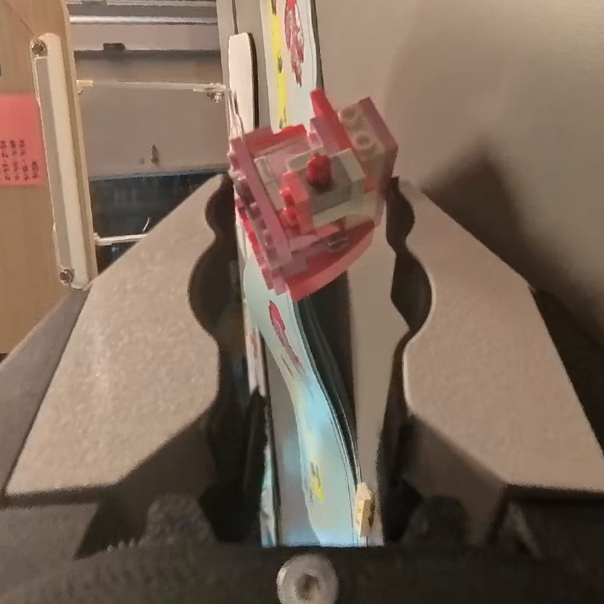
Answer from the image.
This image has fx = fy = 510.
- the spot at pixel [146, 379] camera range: 0.079 m
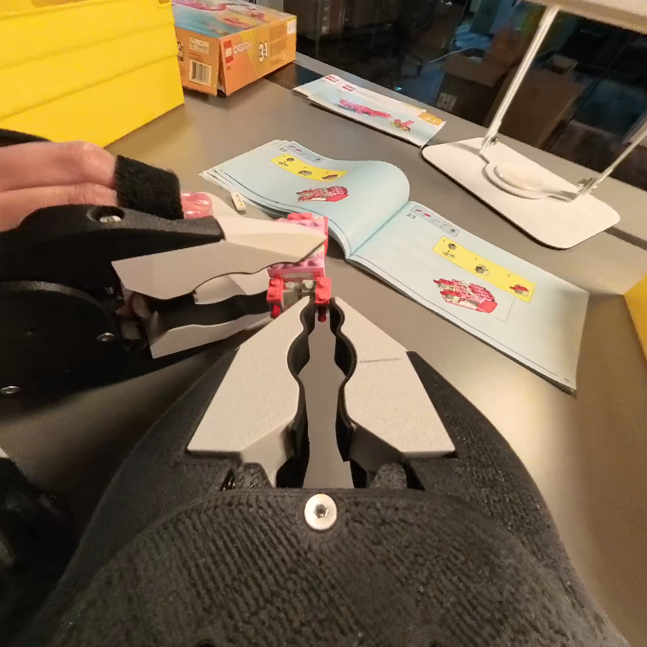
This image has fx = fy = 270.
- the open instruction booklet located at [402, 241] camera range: 0.261 m
